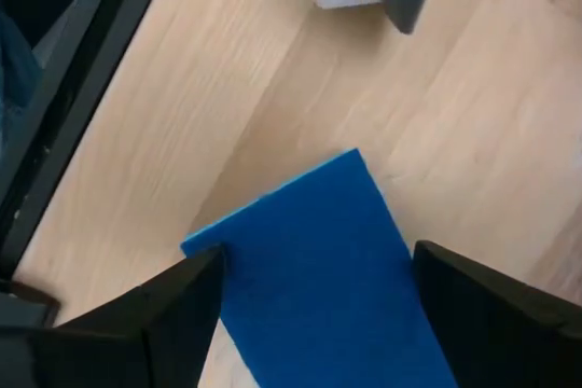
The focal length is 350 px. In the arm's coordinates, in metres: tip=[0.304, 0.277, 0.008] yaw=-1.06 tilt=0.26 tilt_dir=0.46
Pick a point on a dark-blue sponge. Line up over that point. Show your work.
Dark-blue sponge: at (313, 259)
Where the gripper would land: (316, 254)
Offset right in the picture ≈ -0.002 m
Offset up in the picture ≈ 0.000 m
Picture right, in the arm's axes = (cos(yaw), sin(yaw)) = (cos(-1.06), sin(-1.06)) = (0.489, -0.872)
Picture up, in the arm's axes = (-sin(yaw), cos(yaw)) = (0.872, 0.489)
Move = offset right · picture right + offset up · picture up = -0.002 · (0.489, -0.872) + 0.000 · (0.872, 0.489) = (-0.001, 0.002) m
New position = tip + move = (0.304, 0.277) + (-0.001, 0.002) = (0.303, 0.279) m
Distance to move = √((-0.001)² + 0.002²) = 0.002 m
Lined up to begin with (within 0.02 m)? 0.002 < 0.02, so yes
